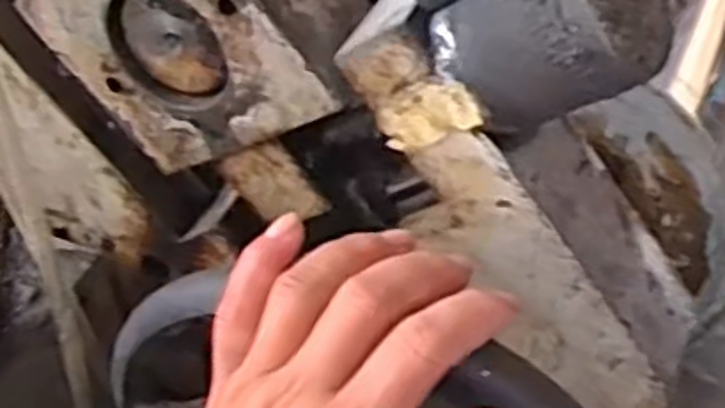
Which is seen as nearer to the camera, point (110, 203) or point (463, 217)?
point (463, 217)

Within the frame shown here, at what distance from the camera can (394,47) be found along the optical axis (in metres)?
0.352

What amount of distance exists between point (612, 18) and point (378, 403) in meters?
0.139

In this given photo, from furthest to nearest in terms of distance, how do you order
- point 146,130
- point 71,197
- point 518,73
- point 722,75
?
1. point 722,75
2. point 71,197
3. point 146,130
4. point 518,73

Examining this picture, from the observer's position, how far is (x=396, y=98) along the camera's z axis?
1.194 ft

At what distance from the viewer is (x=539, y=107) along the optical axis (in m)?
0.339

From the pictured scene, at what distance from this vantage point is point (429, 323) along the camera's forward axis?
304 mm

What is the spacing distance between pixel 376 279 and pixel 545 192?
0.093m

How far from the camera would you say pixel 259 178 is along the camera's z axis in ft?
1.389

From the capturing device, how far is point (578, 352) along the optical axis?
0.408 m

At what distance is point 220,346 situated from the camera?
328 millimetres

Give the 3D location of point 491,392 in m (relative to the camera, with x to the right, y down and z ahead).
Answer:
(0.041, 0.060, 0.318)

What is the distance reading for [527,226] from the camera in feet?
1.235

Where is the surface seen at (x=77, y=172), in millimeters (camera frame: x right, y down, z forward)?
(-135, -14, 471)

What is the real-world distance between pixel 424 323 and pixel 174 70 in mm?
170

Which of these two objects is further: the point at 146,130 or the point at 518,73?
the point at 146,130

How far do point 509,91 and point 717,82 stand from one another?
0.240 meters

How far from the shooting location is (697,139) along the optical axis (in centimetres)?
45.4

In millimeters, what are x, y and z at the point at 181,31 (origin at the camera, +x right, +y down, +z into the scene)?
(-71, -67, 394)

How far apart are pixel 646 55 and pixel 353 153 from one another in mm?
136

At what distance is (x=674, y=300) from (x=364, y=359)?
0.173 m

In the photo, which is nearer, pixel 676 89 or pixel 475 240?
pixel 475 240

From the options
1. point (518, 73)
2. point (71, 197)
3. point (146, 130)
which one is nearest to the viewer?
point (518, 73)
